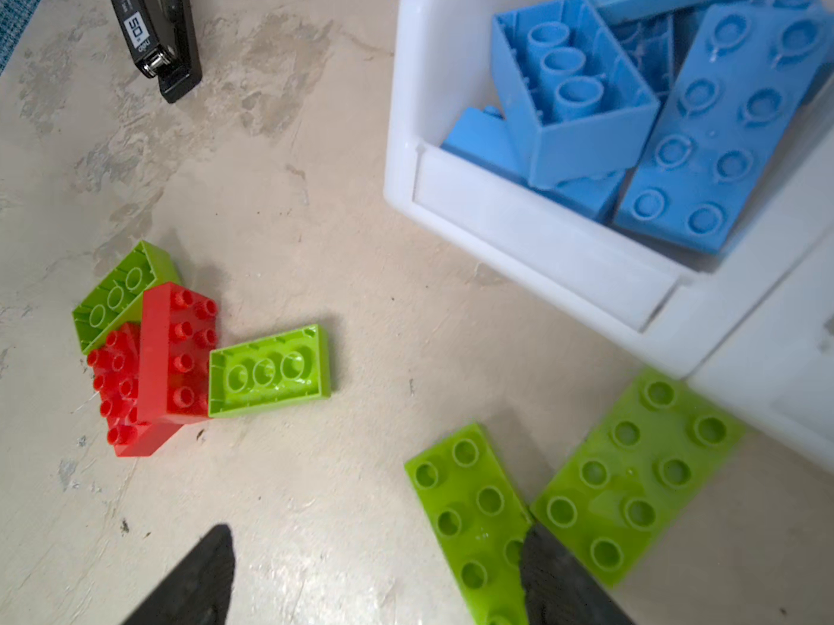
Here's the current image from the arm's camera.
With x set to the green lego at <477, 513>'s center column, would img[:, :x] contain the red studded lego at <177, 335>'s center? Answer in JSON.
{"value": "yes"}
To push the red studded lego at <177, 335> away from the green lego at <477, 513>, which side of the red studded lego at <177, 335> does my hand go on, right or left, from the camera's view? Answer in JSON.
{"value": "right"}
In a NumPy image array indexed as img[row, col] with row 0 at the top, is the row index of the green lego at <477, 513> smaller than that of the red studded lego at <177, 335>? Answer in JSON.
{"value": "no"}
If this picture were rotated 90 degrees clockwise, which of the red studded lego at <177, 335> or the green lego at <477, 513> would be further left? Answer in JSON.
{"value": "the green lego"}
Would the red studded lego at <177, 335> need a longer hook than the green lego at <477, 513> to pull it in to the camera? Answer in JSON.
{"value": "yes"}
